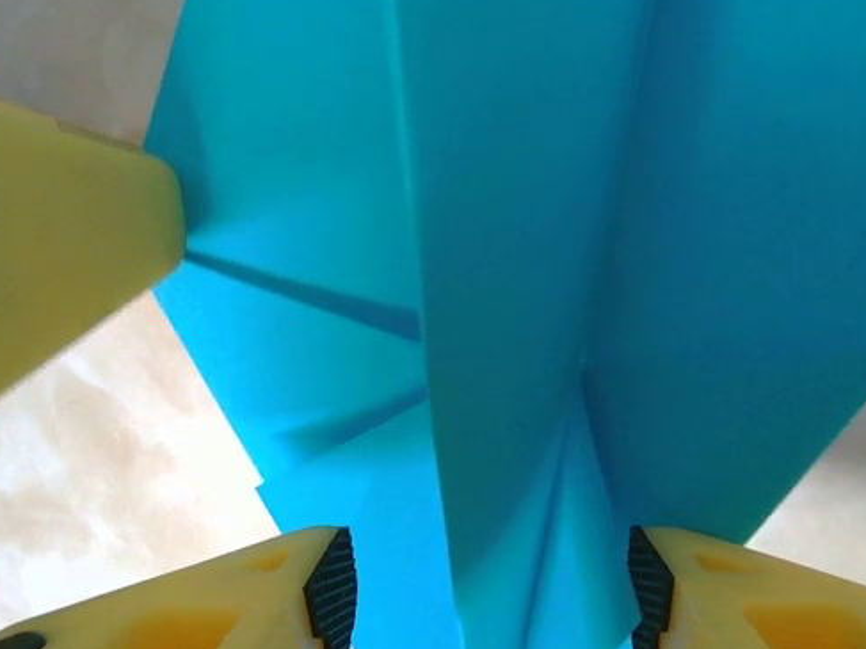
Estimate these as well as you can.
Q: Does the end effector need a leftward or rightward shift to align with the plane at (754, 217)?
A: Right
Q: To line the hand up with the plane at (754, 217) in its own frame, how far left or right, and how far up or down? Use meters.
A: Right by 0.039 m and up by 0.038 m
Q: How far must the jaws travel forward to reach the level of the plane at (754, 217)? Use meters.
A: 0.028 m
